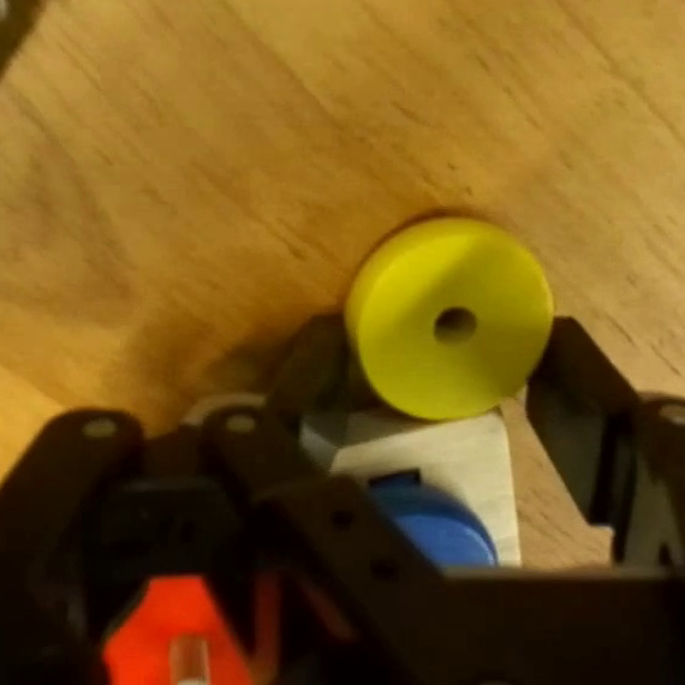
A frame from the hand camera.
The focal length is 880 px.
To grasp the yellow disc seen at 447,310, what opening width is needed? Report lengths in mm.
I'd estimate 36 mm.
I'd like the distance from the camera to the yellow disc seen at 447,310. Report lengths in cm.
Its depth is about 16.3 cm.
